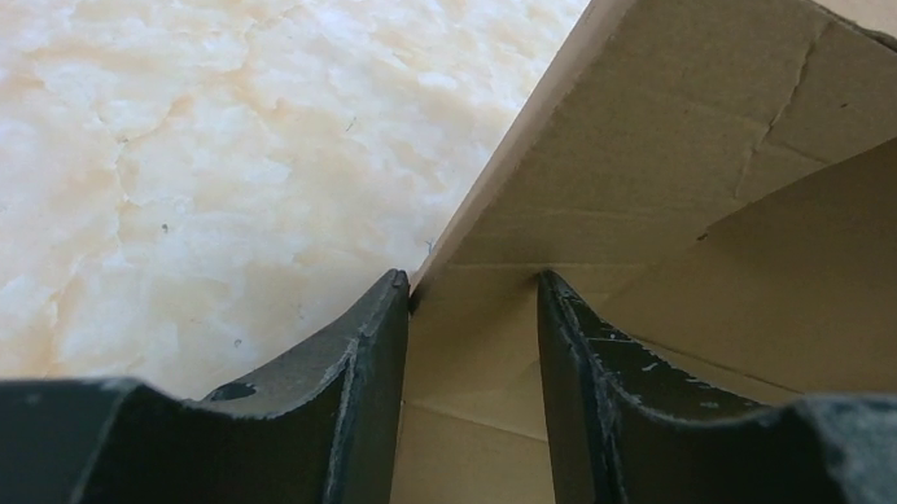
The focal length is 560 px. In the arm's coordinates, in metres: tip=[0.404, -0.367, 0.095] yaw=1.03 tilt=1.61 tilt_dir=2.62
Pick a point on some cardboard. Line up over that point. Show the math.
Cardboard: pixel (751, 169)
Spot straight below the gripper: (471, 286)
Offset right in the image ≈ 0.040 m
Offset up in the image ≈ -0.004 m
Image right, in the arm's axes = (cos(yaw), sin(yaw)) = (cos(1.03), sin(1.03)) = (0.515, 0.857)
Image up, in the arm's axes = (-sin(yaw), cos(yaw)) = (-0.857, 0.515)
Move = offset right × image right + offset up × image up = 0.040 × (0.515, 0.857) + (-0.004) × (-0.857, 0.515) = (0.024, 0.032) m
New position = tip + move = (0.404, -0.367) + (0.024, 0.032) = (0.428, -0.335) m
Length of the move = √(0.024² + 0.032²) = 0.040 m
Lined up already (within 0.02 m)? 0.040 ≥ 0.02, so no
